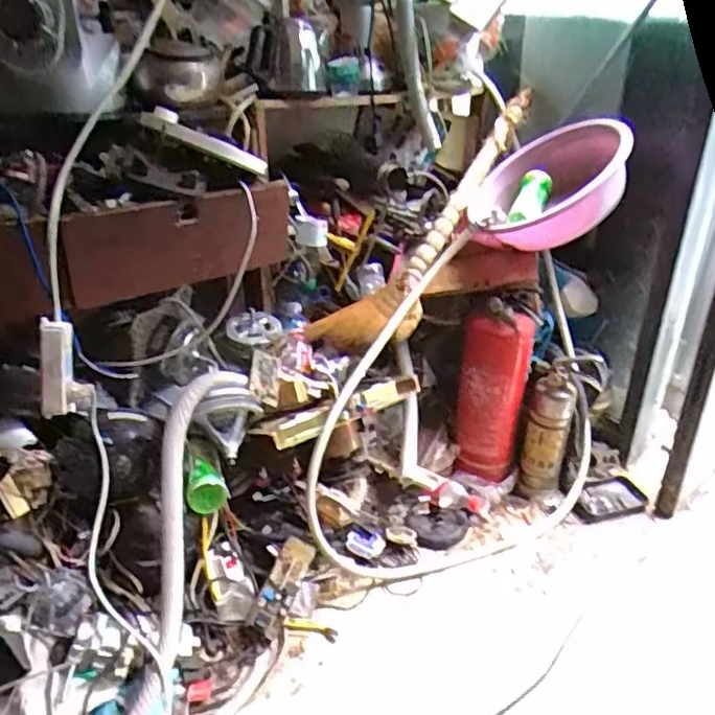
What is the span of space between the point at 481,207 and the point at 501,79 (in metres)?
0.481

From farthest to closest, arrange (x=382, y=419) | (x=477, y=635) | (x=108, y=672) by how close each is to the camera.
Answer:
(x=382, y=419)
(x=477, y=635)
(x=108, y=672)

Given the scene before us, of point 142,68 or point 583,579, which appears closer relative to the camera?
point 142,68

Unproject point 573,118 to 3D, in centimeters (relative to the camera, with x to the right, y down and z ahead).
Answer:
(50.1, -55.4, 149.6)

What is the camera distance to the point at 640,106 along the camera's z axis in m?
1.403

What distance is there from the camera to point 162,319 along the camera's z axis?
1.200 meters

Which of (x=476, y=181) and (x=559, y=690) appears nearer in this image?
(x=559, y=690)

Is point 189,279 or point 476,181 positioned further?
point 476,181

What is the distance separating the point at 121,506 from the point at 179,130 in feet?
2.092

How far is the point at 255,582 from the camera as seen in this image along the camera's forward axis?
1.190 metres

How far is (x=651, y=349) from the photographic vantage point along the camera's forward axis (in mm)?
1531

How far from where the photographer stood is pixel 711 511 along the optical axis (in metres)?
1.481

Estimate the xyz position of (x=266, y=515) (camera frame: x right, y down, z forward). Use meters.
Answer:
(-0.178, 0.309, 1.258)

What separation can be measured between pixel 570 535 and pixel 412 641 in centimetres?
44.1

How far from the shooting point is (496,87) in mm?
1673

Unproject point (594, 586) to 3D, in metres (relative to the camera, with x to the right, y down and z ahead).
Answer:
(0.465, 0.450, 1.266)

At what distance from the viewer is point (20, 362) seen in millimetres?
1026

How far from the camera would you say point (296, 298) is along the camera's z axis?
1443 mm

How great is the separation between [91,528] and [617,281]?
4.039 ft

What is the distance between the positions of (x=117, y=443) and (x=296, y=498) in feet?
1.184

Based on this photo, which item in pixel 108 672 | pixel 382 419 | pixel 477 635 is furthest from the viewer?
pixel 382 419

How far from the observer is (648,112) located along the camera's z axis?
137.2 cm

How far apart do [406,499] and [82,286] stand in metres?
0.777
